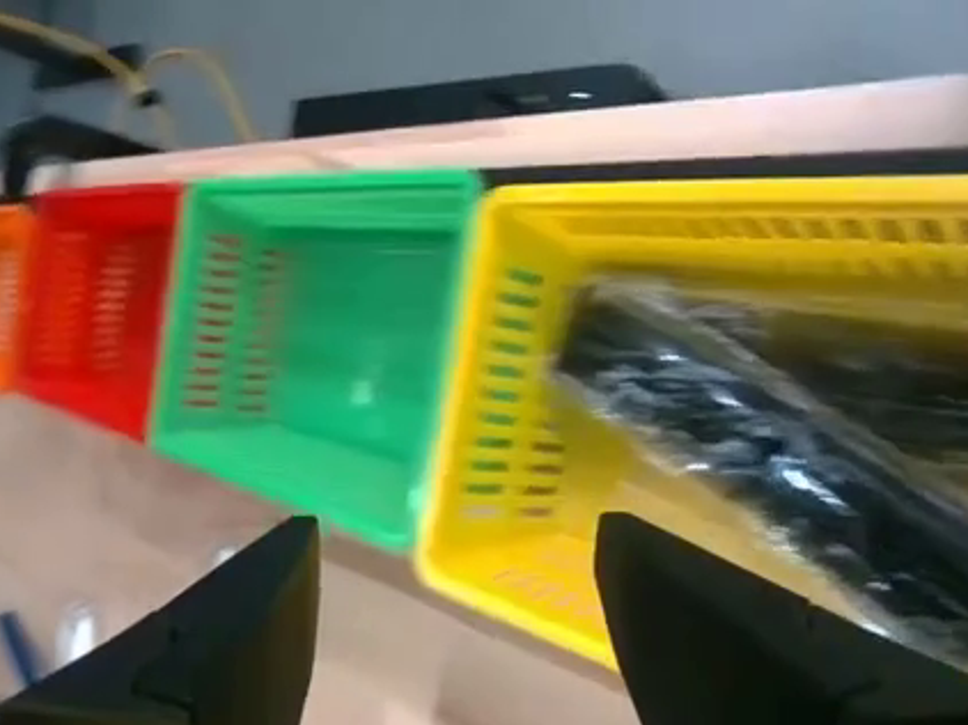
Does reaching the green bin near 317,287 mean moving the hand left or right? left
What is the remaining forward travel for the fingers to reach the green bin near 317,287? approx. 23.7 cm
